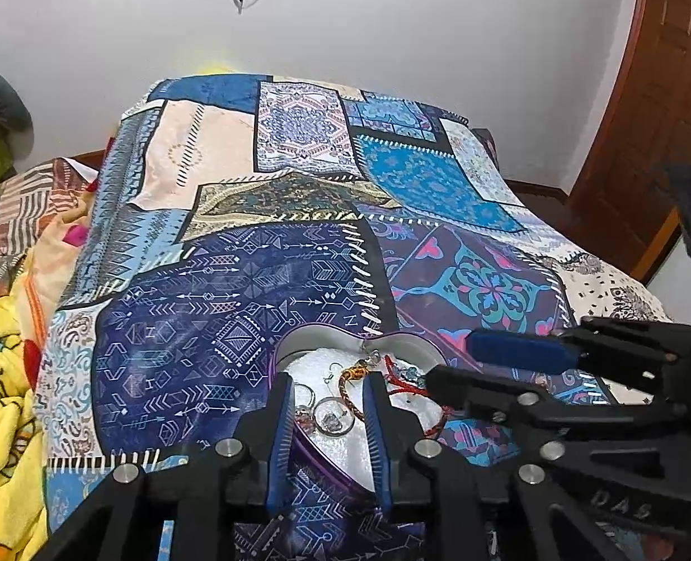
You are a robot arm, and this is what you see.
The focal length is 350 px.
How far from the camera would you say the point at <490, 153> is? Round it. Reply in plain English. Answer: Measured from the camera, the point at <490, 153> is 143 centimeters away.
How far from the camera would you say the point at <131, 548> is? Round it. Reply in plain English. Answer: Measured from the camera, the point at <131, 548> is 4 centimeters away.
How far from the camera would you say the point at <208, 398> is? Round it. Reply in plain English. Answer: Measured from the camera, the point at <208, 398> is 17 centimeters away.
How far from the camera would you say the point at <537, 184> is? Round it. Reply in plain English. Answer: Measured from the camera, the point at <537, 184> is 188 centimeters away.
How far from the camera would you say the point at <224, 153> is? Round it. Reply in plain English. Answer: Measured from the camera, the point at <224, 153> is 48 centimeters away.
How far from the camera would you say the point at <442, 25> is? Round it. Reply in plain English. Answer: Measured from the camera, the point at <442, 25> is 112 centimeters away.
